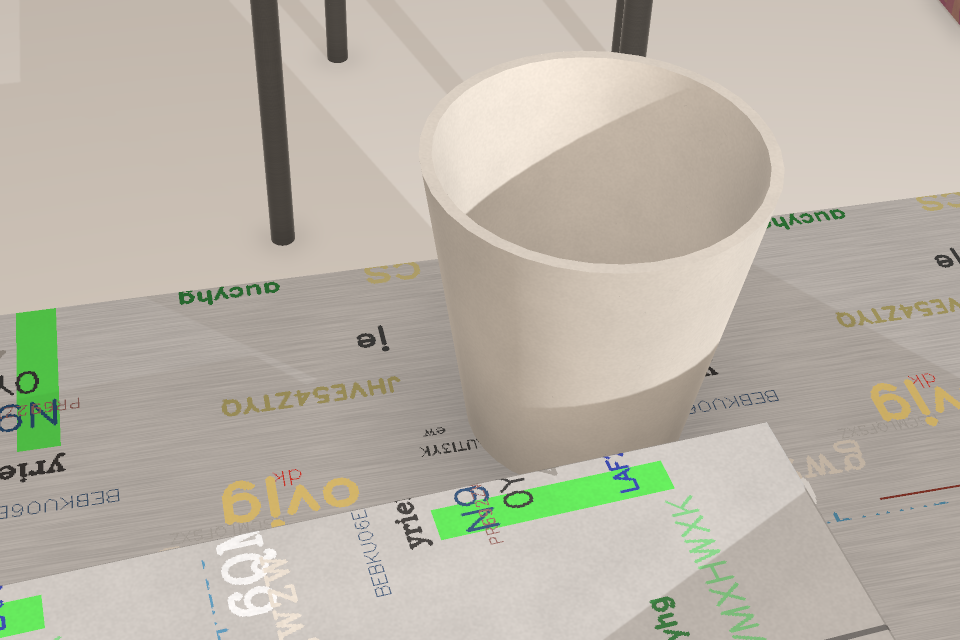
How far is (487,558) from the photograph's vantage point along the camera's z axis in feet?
0.94

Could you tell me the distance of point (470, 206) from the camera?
0.39 metres

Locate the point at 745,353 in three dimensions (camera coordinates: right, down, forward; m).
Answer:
(0.075, 0.010, 0.427)

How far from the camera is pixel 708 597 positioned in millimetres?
280

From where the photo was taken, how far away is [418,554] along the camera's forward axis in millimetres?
286

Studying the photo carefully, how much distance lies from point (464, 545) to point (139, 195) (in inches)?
62.25

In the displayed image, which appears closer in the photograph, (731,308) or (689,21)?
(731,308)

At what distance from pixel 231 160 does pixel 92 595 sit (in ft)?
5.31

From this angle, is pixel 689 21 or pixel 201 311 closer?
pixel 201 311

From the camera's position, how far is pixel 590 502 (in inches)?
11.66

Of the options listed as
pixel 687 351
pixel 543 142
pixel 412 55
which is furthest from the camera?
pixel 412 55

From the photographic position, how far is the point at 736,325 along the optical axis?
0.43 meters

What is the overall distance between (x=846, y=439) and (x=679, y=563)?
0.13 meters

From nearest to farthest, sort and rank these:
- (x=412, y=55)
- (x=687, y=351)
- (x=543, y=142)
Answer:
(x=687, y=351) < (x=543, y=142) < (x=412, y=55)

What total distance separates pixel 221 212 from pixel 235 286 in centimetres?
136.9

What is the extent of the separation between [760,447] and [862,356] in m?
0.13

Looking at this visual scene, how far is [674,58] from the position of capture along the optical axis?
2050 millimetres

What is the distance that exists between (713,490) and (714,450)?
0.01 metres

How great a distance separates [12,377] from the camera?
41.2cm

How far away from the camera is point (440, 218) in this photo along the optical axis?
34.0cm

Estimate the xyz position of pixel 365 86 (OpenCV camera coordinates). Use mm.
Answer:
(-151, -308, 1982)

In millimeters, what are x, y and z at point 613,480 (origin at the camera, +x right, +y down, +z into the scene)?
(27, 32, 301)
